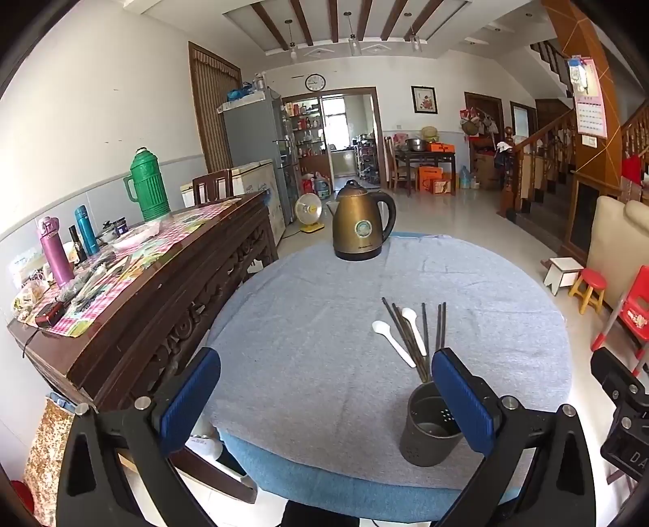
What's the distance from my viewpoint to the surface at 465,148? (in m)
3.77

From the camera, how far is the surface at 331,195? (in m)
4.19

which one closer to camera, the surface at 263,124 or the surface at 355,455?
surface at 355,455

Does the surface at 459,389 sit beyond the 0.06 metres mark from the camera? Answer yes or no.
Yes

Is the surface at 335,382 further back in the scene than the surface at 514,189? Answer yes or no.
No

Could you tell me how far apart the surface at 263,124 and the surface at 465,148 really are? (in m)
3.76

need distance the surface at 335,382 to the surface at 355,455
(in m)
0.14

